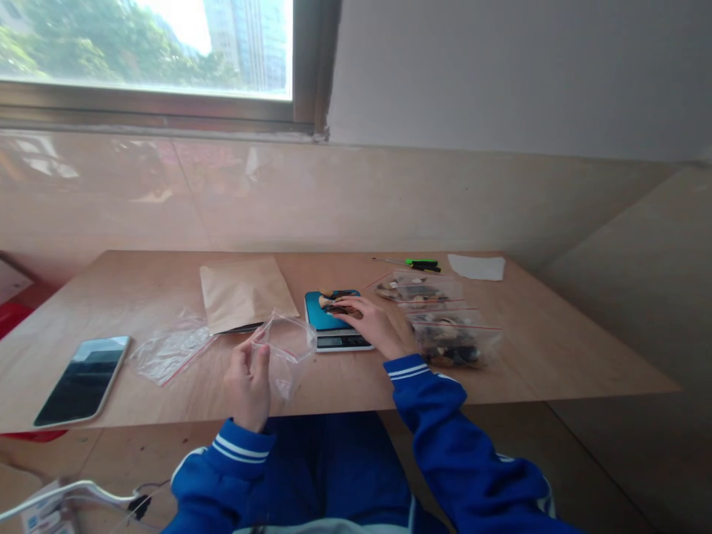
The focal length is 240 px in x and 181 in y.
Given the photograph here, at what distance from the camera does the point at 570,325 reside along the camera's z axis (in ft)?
2.026

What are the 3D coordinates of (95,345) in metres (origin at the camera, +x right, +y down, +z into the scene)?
(-0.457, 0.185, 0.344)

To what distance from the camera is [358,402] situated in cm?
37.8

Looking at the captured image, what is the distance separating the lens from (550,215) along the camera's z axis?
0.790 metres

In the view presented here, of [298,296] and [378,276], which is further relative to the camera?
[378,276]

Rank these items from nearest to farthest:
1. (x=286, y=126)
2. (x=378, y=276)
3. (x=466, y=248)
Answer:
(x=286, y=126) → (x=378, y=276) → (x=466, y=248)

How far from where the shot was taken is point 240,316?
0.429m

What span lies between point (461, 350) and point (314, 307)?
0.945ft

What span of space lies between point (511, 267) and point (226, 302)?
31.77 inches

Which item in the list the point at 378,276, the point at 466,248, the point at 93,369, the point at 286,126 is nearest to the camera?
the point at 93,369

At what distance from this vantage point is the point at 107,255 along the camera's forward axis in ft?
1.796

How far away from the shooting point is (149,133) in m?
0.399

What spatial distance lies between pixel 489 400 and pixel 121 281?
807 millimetres

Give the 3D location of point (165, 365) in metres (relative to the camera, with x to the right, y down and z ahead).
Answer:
(-0.328, 0.226, 0.356)

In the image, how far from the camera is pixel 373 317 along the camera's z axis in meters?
0.381

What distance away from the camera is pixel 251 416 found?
0.258m

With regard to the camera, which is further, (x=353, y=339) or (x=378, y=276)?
(x=378, y=276)

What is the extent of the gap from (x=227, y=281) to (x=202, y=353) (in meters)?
0.195

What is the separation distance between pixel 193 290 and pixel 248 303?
18.1 cm

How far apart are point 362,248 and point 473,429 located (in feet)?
1.843

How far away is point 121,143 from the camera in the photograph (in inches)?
79.97

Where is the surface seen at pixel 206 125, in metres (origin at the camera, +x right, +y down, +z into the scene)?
(-0.288, -0.363, 0.418)
